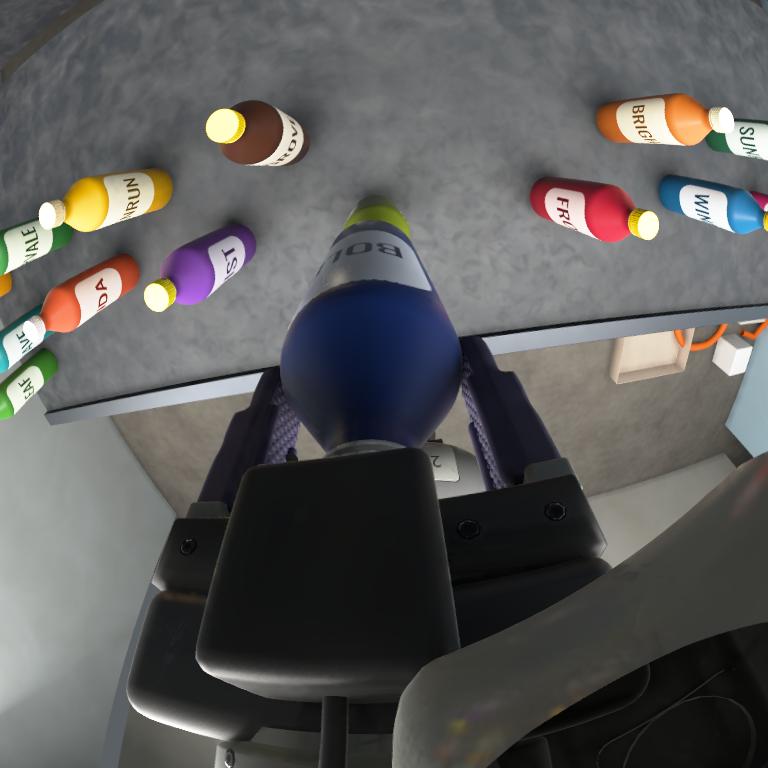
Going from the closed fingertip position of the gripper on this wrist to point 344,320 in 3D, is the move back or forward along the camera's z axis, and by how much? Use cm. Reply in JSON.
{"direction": "back", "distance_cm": 4.1}

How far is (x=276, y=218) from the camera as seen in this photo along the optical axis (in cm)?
52.3

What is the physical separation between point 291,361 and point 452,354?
57mm

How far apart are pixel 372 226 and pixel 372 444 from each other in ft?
0.658

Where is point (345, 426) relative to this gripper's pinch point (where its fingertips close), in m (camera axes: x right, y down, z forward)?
(-0.007, 0.014, -0.058)

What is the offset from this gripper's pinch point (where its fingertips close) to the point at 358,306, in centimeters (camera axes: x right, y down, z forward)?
(-0.5, -2.4, -3.9)

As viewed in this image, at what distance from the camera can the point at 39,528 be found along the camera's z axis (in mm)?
1050

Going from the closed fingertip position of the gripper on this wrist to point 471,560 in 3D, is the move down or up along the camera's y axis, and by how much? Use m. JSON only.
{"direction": "down", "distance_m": 0.034}

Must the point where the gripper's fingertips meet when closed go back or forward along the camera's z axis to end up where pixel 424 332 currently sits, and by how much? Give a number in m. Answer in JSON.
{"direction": "back", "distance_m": 0.038}

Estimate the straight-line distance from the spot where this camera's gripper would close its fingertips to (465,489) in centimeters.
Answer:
46.7

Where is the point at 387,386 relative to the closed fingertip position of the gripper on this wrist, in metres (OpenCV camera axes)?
(0.005, 0.003, -0.052)

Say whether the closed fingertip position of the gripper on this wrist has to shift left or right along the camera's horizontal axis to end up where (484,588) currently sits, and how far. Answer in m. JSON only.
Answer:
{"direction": "right", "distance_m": 0.021}

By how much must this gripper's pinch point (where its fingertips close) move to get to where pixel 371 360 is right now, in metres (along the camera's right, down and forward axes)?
(0.000, -0.005, -0.048)

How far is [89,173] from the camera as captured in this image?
43.4 centimetres

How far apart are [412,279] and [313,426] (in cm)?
7.0

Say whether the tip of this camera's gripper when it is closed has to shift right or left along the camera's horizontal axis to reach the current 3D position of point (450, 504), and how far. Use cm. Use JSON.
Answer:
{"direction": "right", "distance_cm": 1.7}

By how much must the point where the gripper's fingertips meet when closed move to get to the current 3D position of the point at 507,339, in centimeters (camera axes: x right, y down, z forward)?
(22.5, -7.8, 47.2)

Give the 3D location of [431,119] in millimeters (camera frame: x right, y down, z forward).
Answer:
(71, -394, 445)

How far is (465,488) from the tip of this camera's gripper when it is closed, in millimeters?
467

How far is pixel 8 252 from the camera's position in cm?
33.2
